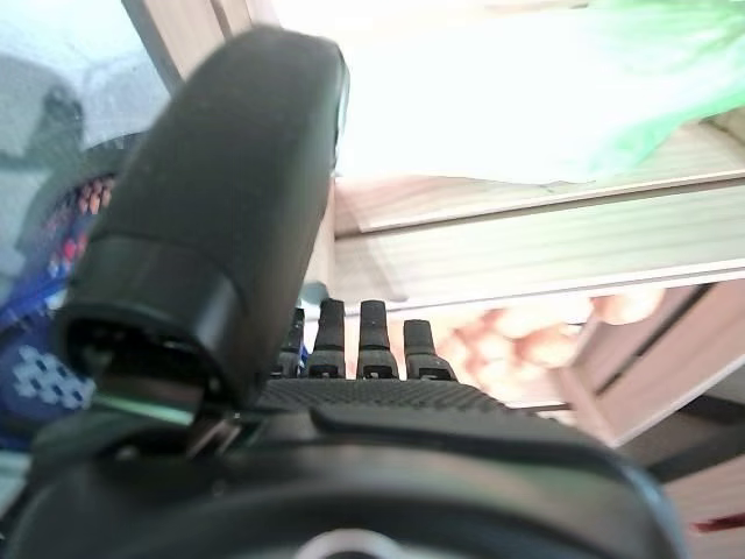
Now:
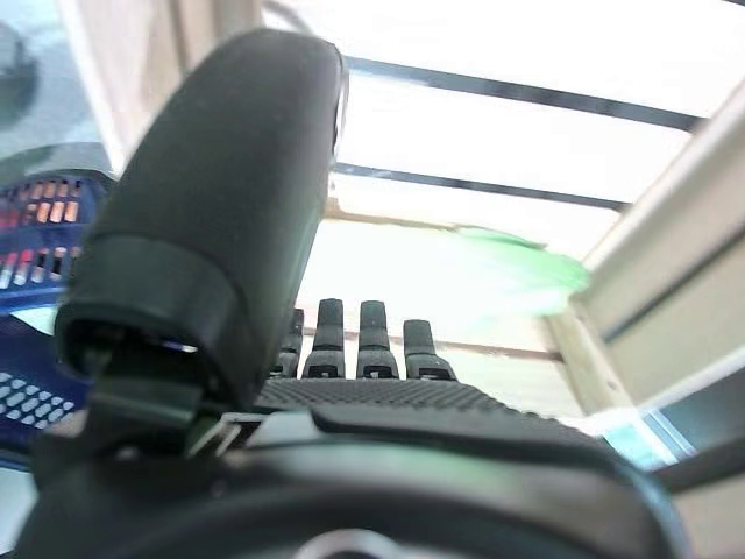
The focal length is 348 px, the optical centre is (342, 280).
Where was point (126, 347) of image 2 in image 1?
on the gripper
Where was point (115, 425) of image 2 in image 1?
on the gripper
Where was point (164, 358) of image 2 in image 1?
on the gripper
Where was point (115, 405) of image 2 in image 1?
on the gripper
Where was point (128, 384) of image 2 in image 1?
on the gripper
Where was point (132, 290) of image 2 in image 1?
on the gripper
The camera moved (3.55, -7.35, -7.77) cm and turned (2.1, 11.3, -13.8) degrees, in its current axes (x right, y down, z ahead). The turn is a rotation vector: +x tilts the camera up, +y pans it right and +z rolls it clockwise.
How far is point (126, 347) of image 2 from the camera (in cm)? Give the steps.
Match in image 1: it moves with the camera, so can't triangulate
Depth by eye ≈ 5.5 cm
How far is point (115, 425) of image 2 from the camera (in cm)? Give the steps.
Match in image 1: it moves with the camera, so can't triangulate
Depth by eye ≈ 5.1 cm
